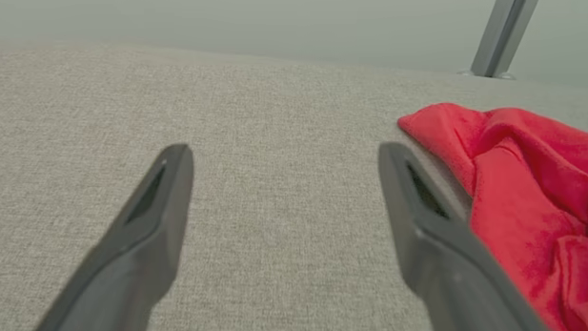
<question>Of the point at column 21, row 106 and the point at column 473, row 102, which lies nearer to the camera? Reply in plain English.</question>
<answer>When the point at column 21, row 106 and the point at column 473, row 102 are compared by distance to the camera, the closer is the point at column 21, row 106.</answer>
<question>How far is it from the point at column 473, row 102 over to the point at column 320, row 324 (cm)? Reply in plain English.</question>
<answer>The point at column 473, row 102 and the point at column 320, row 324 sit about 25.5 centimeters from each other.</answer>
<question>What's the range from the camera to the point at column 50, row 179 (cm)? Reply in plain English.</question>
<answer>Along the camera's viewing axis, the point at column 50, row 179 is 25.8 centimeters out.</answer>
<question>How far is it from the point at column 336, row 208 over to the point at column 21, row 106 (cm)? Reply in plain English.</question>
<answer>The direct distance between the point at column 336, row 208 and the point at column 21, row 106 works out to 22.7 centimeters.</answer>
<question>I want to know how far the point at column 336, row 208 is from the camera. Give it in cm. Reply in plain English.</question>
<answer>The camera sees the point at column 336, row 208 at a depth of 26.0 centimeters.</answer>
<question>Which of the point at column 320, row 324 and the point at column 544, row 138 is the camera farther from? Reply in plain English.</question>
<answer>Of the pair the point at column 320, row 324 and the point at column 544, row 138, the one farther out is the point at column 544, row 138.</answer>
